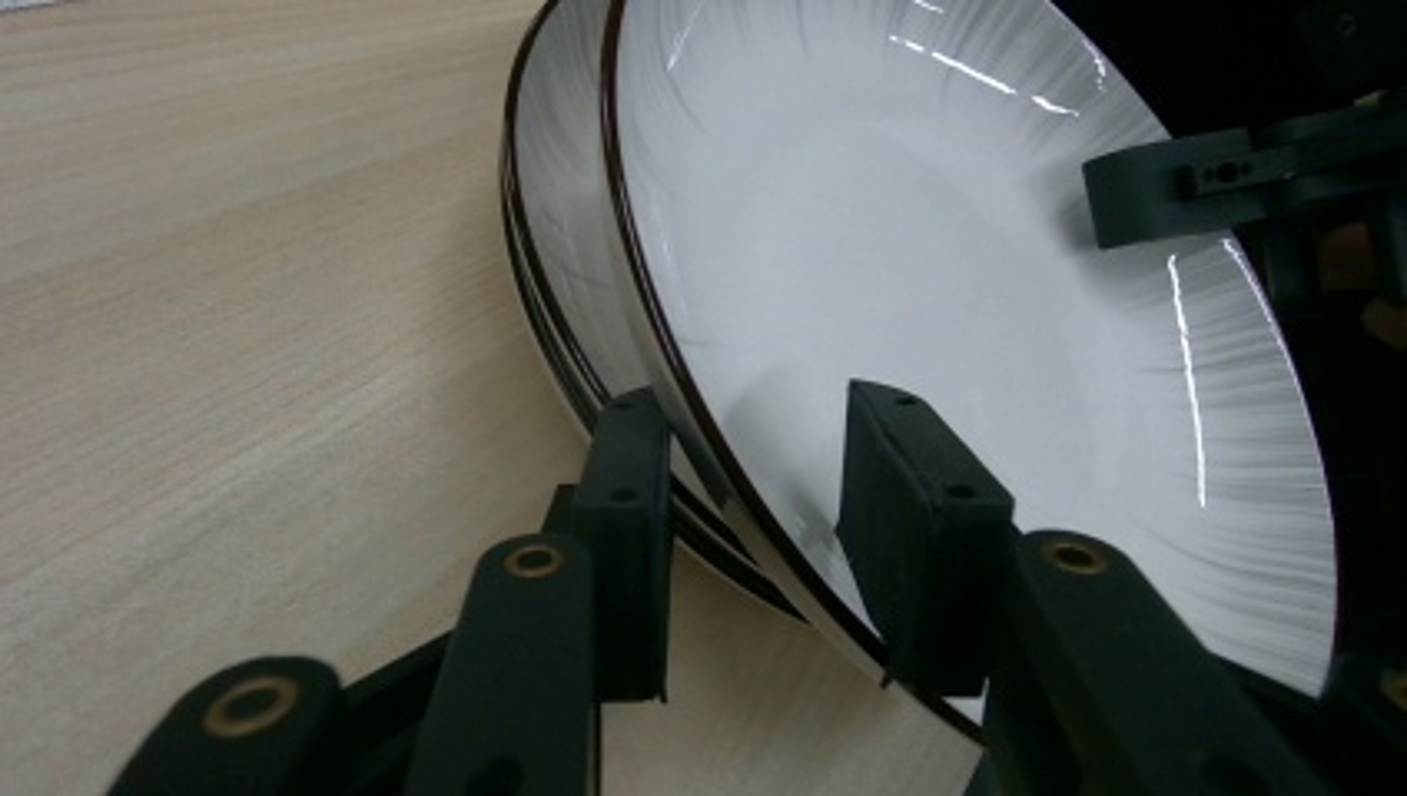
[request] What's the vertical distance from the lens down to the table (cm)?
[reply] 14.0cm
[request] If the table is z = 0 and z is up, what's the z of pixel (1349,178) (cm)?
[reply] 9.2cm
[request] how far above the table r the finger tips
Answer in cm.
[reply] 5.0cm
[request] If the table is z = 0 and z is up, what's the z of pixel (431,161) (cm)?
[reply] 0.0cm
